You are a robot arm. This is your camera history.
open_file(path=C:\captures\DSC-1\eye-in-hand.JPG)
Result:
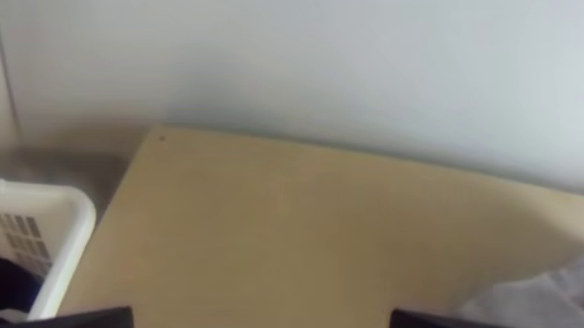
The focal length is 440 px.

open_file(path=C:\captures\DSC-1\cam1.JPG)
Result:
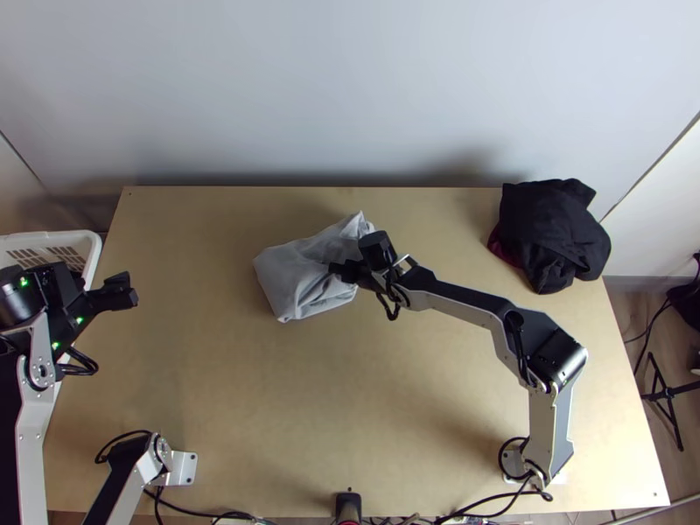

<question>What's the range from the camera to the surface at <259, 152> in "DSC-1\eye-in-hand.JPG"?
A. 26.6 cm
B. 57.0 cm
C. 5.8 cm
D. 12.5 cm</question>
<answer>B.</answer>
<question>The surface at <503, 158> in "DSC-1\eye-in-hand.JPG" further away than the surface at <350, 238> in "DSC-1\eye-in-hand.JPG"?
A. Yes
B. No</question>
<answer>A.</answer>
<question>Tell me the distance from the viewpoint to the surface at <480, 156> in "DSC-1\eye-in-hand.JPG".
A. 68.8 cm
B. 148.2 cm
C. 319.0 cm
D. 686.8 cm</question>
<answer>A.</answer>
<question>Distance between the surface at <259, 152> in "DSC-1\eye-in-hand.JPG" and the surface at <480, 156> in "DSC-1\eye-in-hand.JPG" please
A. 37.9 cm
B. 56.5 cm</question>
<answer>A.</answer>
